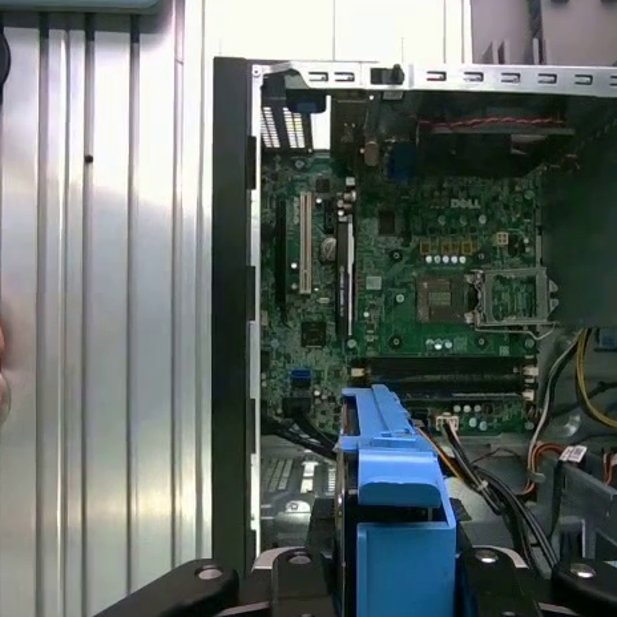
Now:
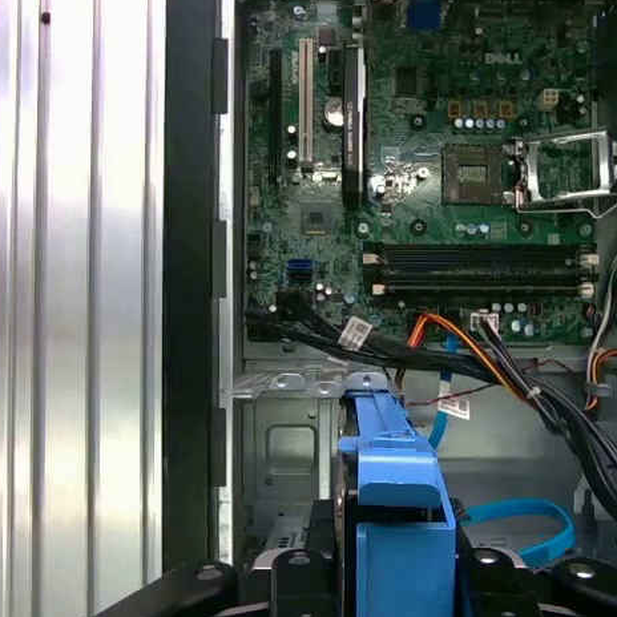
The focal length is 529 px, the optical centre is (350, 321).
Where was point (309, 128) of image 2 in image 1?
[308, 262]
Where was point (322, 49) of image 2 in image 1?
[319, 196]
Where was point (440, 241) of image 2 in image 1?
[413, 353]
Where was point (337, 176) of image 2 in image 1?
[331, 301]
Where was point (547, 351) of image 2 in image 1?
[498, 439]
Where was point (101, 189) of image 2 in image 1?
[136, 305]
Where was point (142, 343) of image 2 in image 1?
[172, 432]
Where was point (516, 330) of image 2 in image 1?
[473, 426]
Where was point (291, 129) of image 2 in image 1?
[294, 263]
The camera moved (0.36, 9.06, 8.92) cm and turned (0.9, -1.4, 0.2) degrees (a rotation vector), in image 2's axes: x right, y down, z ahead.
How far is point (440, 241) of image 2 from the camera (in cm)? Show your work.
Same point in image 1: (413, 353)
Lens distortion: small
With the camera's turn undone = (413, 353) rotated by (-0.9, 1.4, -0.2) degrees = (426, 361)
Disparity in y = 361 - 241 = 120 px
Pixels from centre = 361 - 321 = 40 px
Depth = (focal length · move down - pixels from centre · move ahead) / disparity = (529 · 9.06 - 40 · 8.92) / 120 = (4792.74 - 356.8) / 120 = 4435.94 / 120 = 37.0 cm
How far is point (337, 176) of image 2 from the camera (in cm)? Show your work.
Same point in image 1: (331, 301)
Lens distortion: small
With the camera's turn undone = (331, 301) rotated by (-0.9, 1.4, -0.2) degrees = (344, 309)
Disparity in y = 309 - 176 = 133 px
Pixels from centre = 309 - 321 = -12 px
Depth = (focal length · move down - pixels from centre · move ahead) / disparity = (529 · 9.06 - (-12) · 8.92) / 133 = (4792.74 - (-107.04)) / 133 = 4899.78 / 133 = 36.8 cm
